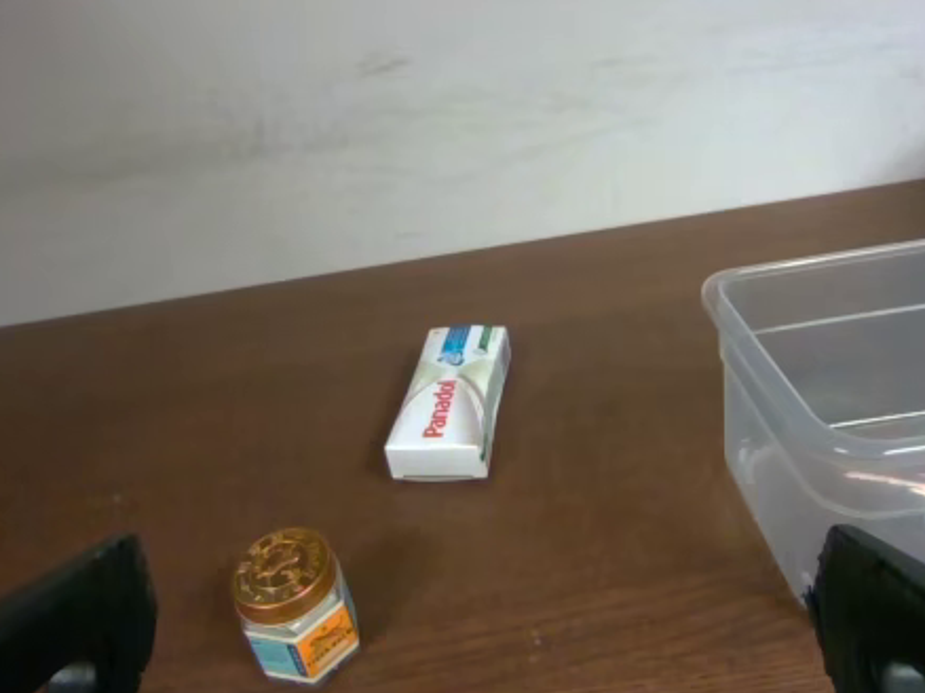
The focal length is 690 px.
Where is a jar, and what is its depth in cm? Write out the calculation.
Pixel: (292, 598)
Edge pixels: (244, 625), (346, 591)
Size in pixels = √((346 − 244)² + (625 − 591)²) = 108 px
Physical size ≈ 3.8 cm
Distance = focal length × physical size ÷ size in pixels = 690 × 3.8 ÷ 108 = 24.3 cm
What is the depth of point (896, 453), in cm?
20.5
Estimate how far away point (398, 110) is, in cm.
56.2
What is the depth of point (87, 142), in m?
0.556
